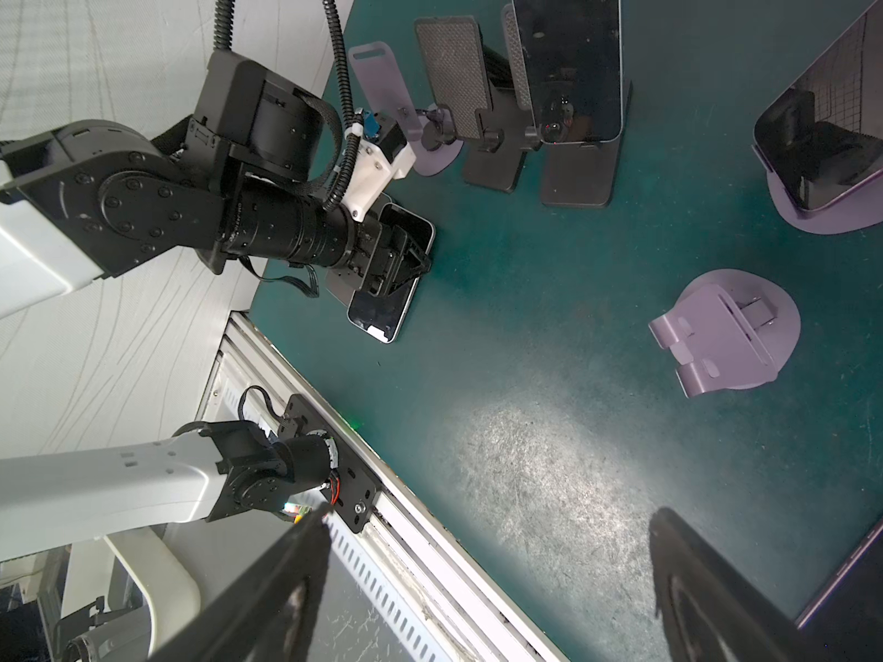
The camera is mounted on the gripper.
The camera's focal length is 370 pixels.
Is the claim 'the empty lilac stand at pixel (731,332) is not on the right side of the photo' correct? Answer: no
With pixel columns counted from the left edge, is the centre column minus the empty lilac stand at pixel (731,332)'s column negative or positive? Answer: negative
